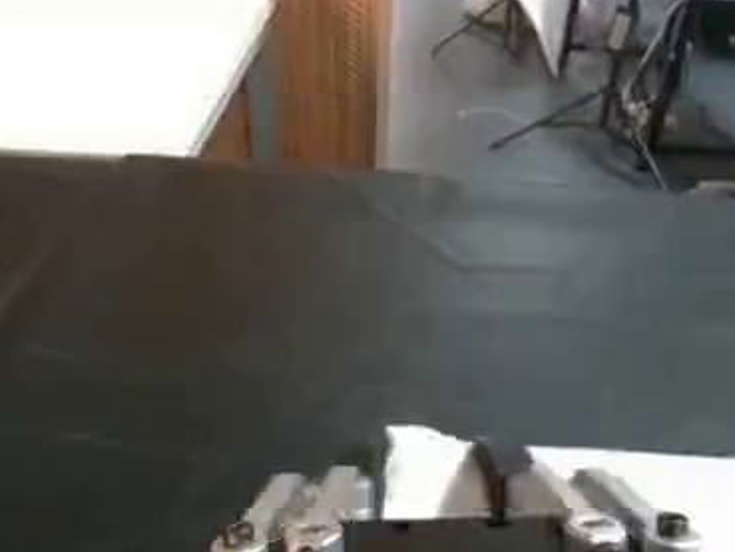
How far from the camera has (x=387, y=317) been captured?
0.30 meters

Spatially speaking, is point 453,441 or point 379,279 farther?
point 379,279

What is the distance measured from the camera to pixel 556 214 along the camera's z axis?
0.37m

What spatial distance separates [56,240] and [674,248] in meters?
0.32

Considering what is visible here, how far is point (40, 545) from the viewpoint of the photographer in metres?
0.21

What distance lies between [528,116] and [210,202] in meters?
2.48

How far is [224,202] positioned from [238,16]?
379 mm

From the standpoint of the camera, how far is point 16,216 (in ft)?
1.19

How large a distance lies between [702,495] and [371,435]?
12.0cm

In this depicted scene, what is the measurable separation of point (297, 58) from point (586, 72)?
252.2cm

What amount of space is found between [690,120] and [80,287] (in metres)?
2.71

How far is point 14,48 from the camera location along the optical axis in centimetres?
59.1

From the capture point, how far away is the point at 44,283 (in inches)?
12.40

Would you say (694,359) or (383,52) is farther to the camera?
(383,52)

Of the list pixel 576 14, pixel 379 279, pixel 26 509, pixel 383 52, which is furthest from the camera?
pixel 576 14

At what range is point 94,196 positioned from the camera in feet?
1.24

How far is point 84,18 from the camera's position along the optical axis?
2.183 ft

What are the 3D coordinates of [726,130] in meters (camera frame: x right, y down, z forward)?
(1.392, -0.564, 2.488)

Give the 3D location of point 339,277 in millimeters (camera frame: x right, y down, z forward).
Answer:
(-13, 1, 323)

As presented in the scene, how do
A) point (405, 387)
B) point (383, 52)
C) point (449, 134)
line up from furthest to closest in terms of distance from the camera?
point (449, 134)
point (383, 52)
point (405, 387)

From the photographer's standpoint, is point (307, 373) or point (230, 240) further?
point (230, 240)

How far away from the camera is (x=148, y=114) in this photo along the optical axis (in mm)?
482

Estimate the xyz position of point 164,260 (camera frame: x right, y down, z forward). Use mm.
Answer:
(-100, -8, 332)
